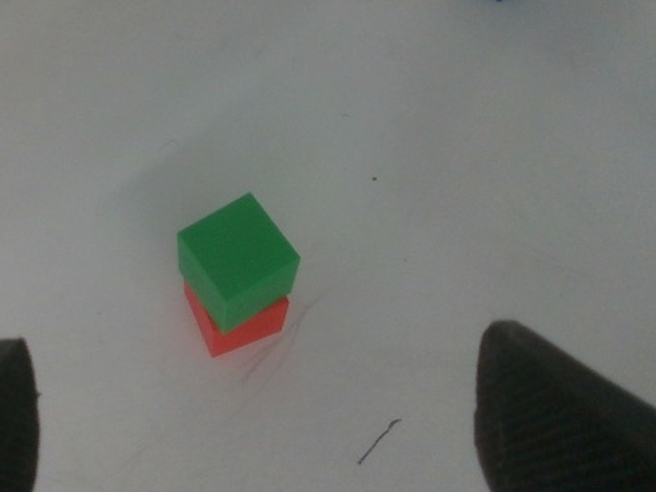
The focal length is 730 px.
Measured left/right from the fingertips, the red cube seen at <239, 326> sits 0.3 centimeters left.
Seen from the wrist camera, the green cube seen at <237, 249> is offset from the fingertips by 0.4 centimeters left.
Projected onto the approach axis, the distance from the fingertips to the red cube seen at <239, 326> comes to 29.0 centimeters.
